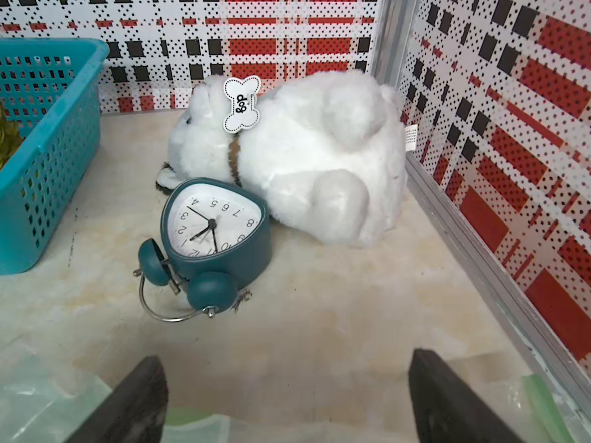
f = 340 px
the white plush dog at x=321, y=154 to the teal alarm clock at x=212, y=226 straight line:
4.0in
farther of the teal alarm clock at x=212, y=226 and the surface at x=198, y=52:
the surface at x=198, y=52
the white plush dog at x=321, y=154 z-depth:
10.6in
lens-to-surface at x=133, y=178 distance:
14.9in
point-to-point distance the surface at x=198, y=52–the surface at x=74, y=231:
11.4in
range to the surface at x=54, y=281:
11.3in
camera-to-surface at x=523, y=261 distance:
14.0in
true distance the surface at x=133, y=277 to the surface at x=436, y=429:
10.7in
